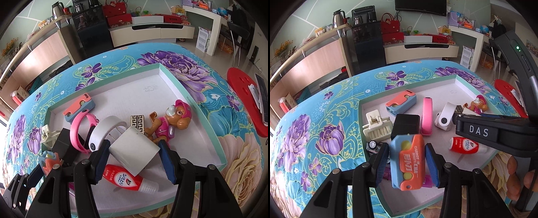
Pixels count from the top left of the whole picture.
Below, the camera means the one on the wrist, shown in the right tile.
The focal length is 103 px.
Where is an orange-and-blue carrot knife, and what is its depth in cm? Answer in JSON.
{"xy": [408, 161], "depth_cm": 10.2}
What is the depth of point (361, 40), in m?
0.79
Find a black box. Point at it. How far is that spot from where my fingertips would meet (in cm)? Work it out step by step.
Where the fingertips would meet: pixel (405, 145), depth ≈ 13.1 cm
Black box: pixel (406, 126), depth ≈ 15.6 cm
Ahead = object depth − fingertip depth = 15.6 − 13.1 = 2.5 cm
Right of the fingertips ≈ 0.0 cm
Down from the fingertips ≈ -2.3 cm
Distance = √(ahead² + right² + down²) = √(2.5² + 0.0² + (-2.3)²) = 3.4 cm
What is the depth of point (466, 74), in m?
0.33
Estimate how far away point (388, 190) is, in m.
0.12
